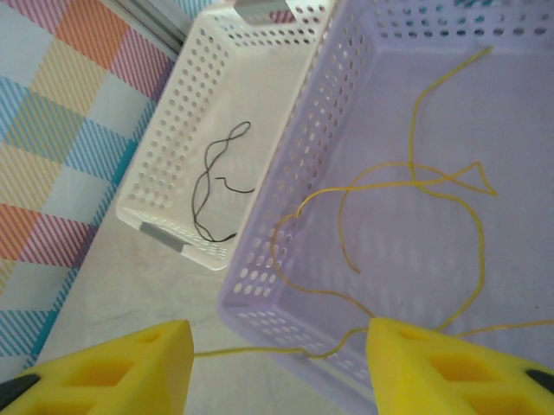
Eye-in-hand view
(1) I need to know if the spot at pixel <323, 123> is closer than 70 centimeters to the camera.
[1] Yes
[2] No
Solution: 1
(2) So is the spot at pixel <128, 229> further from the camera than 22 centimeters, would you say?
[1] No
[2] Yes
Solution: 2
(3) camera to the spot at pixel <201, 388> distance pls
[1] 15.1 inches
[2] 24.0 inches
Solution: 1
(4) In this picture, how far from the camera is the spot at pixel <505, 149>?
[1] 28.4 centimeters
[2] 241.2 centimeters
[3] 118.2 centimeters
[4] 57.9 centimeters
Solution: 1
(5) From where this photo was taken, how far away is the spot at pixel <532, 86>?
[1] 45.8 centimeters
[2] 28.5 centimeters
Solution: 2
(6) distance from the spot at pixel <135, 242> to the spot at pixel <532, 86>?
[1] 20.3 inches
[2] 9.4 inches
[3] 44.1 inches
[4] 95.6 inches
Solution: 1
